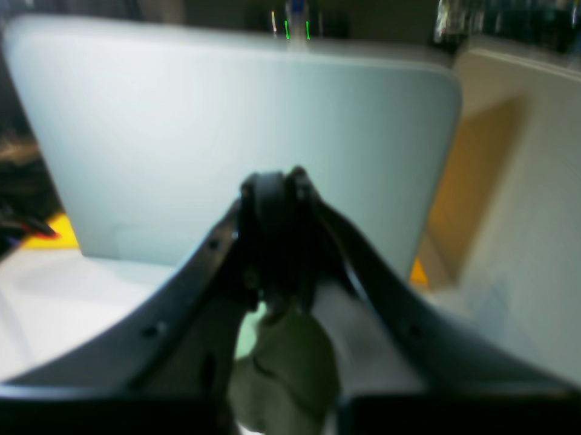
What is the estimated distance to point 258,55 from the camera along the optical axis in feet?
1.54

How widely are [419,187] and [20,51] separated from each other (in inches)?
26.81

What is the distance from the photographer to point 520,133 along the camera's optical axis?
553 millimetres

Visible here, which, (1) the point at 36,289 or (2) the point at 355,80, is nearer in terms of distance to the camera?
(2) the point at 355,80

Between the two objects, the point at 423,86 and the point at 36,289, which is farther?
the point at 36,289

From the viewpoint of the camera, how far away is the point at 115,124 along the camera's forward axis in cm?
56.7

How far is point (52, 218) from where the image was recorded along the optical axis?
0.85 meters

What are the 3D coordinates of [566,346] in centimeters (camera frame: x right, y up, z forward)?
(36.7, -17.2, 43.9)

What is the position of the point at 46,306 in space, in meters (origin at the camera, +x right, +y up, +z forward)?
(-0.461, -0.169, 0.619)

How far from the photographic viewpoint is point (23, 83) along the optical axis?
54.9cm

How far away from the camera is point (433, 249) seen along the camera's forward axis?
2.745 ft

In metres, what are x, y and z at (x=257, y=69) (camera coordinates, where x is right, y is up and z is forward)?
(-0.048, 0.215, 0.481)

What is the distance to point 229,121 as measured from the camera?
53.3 centimetres

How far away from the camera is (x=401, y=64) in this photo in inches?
17.71

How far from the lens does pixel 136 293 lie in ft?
2.19

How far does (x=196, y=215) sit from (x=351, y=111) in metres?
0.36

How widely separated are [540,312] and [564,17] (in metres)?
1.24

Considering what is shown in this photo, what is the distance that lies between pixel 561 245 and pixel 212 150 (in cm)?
54.7

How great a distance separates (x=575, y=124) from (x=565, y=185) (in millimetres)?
83

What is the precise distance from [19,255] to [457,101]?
2.989ft
